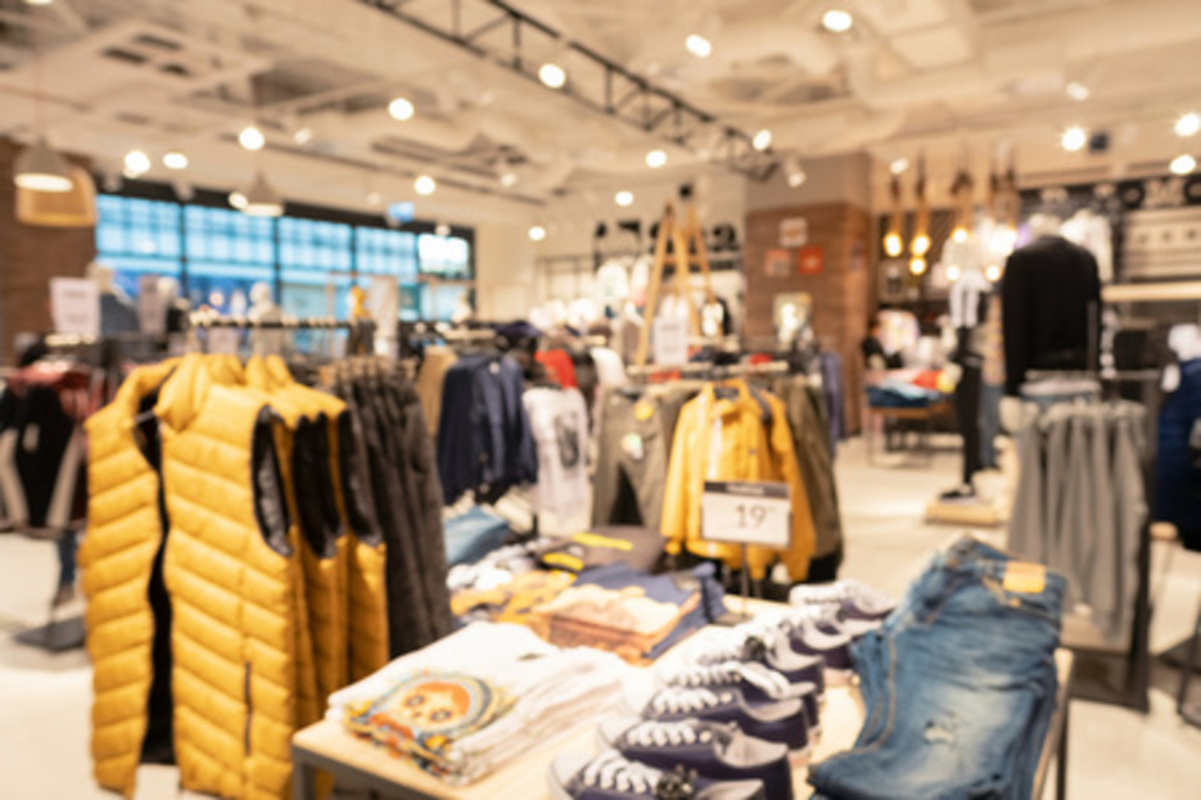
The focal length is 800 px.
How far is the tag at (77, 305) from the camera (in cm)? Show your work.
Edges: (82, 278), (82, 339)
Real size ≈ 28.4 cm
Apparent size = 339 - 278 = 61 px
Depth = focal length * real size / apparent size = 800 * 28.4 / 61 = 372.5 cm
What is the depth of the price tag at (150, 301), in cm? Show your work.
Edges: (154, 275), (149, 334)
Real size ≈ 27.8 cm
Apparent size = sqrt((154 - 149)^2 + (334 - 275)^2) = 59 px
Depth = focal length * real size / apparent size = 800 * 27.8 / 59 = 376.9 cm
